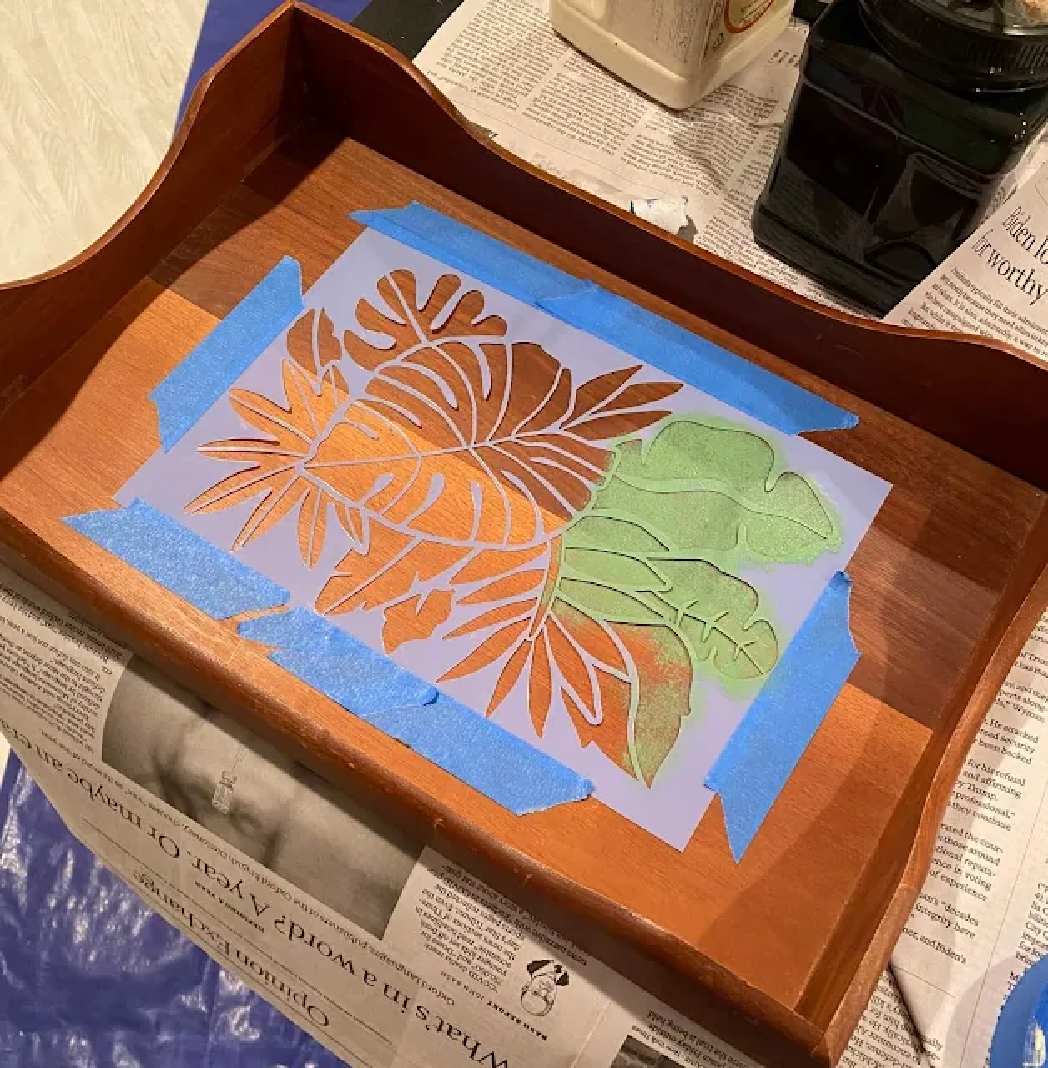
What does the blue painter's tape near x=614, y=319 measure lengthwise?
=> The estimate for the length of the blue painter's tape near x=614, y=319 is 10.6 inches.
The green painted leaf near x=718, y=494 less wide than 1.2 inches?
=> no
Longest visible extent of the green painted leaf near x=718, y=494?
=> From one end to the other, the green painted leaf near x=718, y=494 is roughly 4.3 inches.
